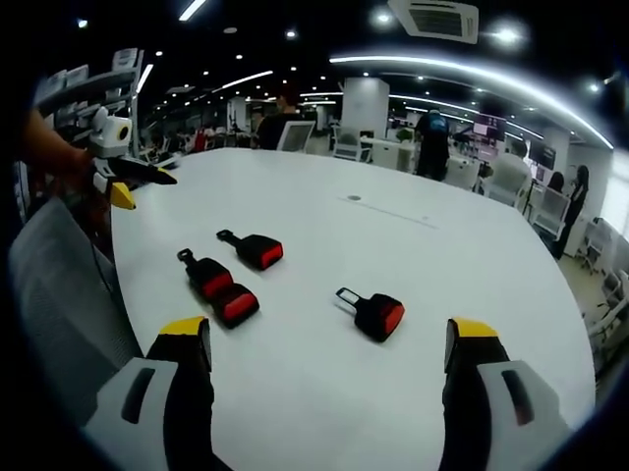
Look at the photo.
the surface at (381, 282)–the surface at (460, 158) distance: 301.5 centimetres
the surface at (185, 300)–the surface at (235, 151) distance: 172.6 centimetres
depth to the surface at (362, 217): 51.7 centimetres
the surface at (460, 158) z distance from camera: 235.1 centimetres
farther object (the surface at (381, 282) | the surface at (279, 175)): The surface at (279, 175)
